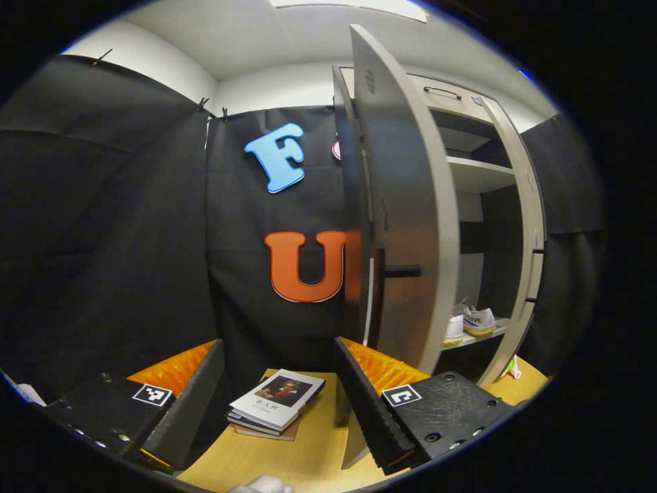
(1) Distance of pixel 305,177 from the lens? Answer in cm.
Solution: 85.3 centimeters.
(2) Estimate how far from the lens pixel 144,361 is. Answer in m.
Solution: 0.431 meters.
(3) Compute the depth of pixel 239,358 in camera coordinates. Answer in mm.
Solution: 799 millimeters.
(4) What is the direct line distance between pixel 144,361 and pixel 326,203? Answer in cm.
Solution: 96.0 centimeters.
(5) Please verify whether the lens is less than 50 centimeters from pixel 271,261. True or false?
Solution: False.
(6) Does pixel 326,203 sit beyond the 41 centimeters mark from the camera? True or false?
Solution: True.
